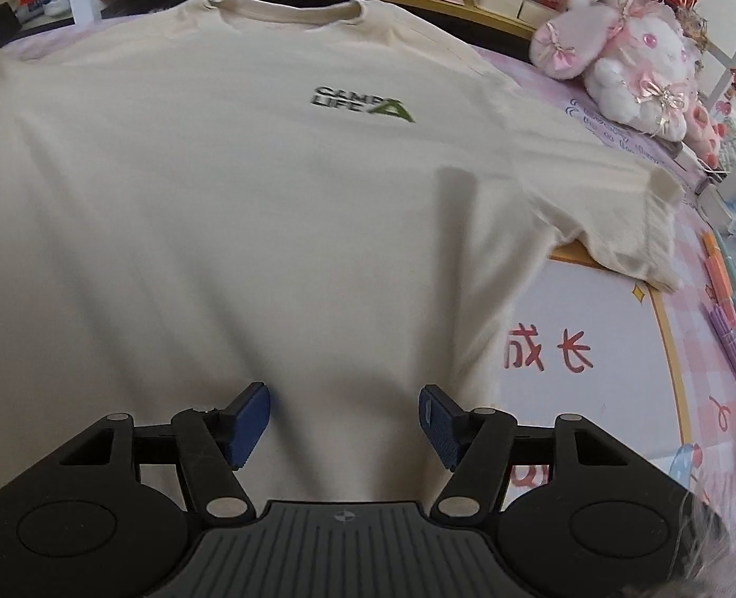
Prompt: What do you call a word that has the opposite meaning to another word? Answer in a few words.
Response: An antonym

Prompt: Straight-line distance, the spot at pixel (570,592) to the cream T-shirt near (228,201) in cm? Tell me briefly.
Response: Around 18.8 centimetres, point to point.

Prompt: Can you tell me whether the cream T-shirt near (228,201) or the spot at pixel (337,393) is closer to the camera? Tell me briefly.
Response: The nearer one is the spot at pixel (337,393).

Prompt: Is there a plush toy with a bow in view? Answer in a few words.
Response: Yes, at the upper right.

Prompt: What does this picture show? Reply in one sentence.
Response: A black gripper with its fingers apart is above a cream T-shirt laid out on a pink and white tabletop, with a plush toy at the upper right.

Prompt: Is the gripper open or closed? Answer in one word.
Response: Open

